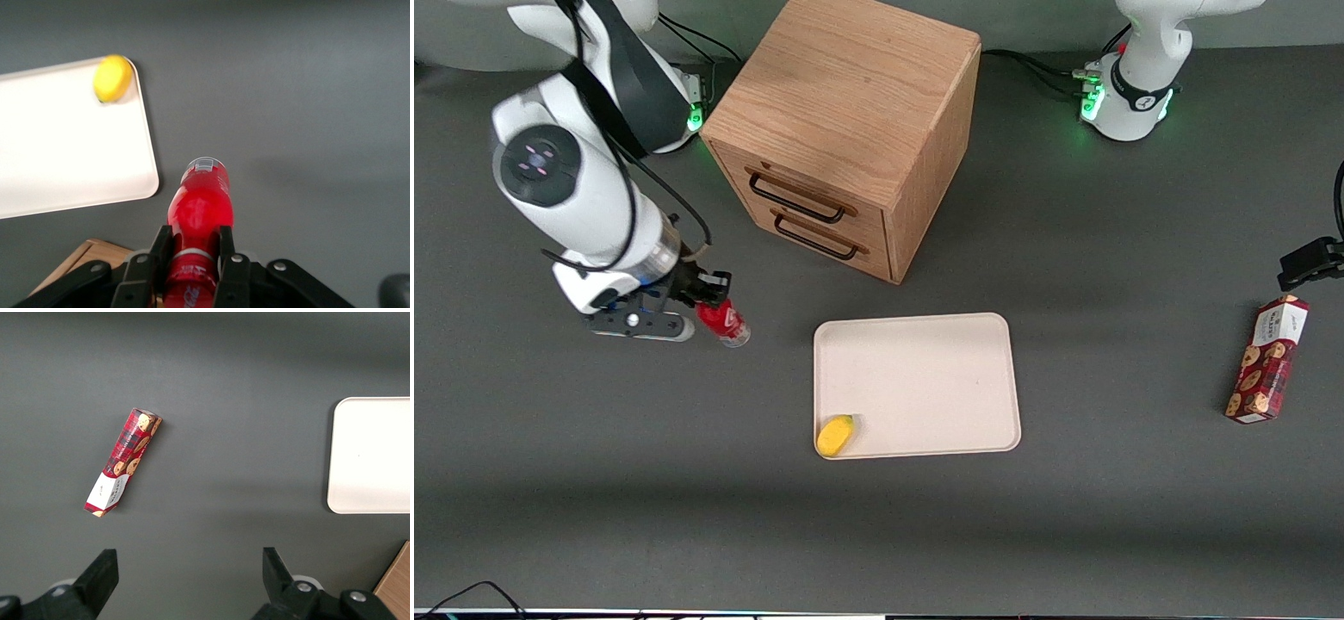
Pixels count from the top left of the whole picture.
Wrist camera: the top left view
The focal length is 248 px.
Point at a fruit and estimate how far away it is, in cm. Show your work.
Position in the image: (112, 78)
Edge pixels: (101, 102), (122, 56)
Size in pixels = √((122 - 101)² + (102 - 56)²) = 51 px
Physical size ≈ 8.5 cm
Distance = focal length · physical size / size in pixels = 248 · 8.5 / 51 = 41.3 cm
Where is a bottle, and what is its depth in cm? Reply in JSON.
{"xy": [199, 214], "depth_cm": 16.6}
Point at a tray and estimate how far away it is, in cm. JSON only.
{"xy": [77, 161], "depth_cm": 48.5}
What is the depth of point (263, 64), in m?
0.447
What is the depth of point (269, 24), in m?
0.434
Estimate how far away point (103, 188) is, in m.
0.493
